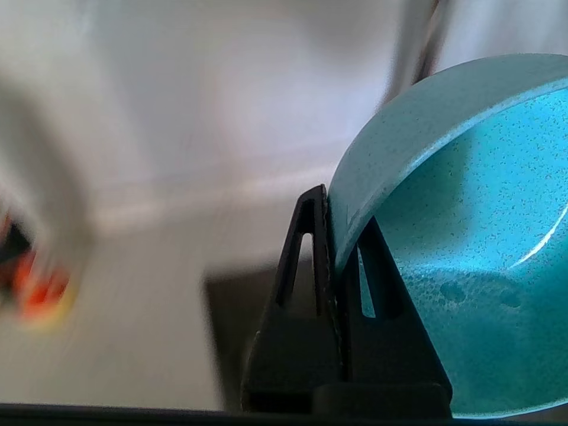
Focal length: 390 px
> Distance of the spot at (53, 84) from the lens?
36.3 cm.
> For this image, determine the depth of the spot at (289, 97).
44.1 cm.
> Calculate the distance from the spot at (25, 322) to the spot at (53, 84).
24.2 cm.
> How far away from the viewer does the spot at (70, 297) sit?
40.7 cm.
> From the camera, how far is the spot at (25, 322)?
39.7 cm.
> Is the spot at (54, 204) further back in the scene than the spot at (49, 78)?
Yes.
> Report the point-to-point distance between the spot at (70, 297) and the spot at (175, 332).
12.4 cm.
